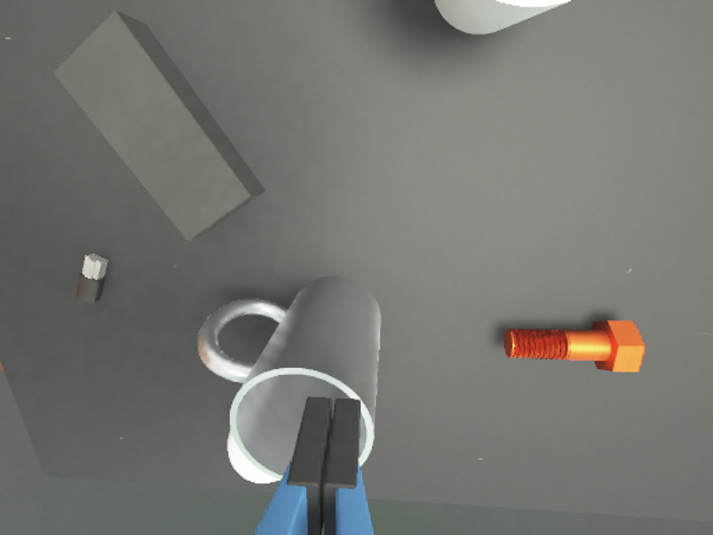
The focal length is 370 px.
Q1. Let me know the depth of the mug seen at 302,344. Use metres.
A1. The mug seen at 302,344 sits about 0.174 metres away.

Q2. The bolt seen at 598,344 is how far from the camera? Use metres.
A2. Looks like 0.235 metres.

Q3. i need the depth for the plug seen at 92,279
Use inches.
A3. The camera is 10.5 inches from the plug seen at 92,279.

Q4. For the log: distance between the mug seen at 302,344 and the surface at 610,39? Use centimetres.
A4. About 22.9 centimetres apart.

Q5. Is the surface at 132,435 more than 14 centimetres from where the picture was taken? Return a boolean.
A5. true

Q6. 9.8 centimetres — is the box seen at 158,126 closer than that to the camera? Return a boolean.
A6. false

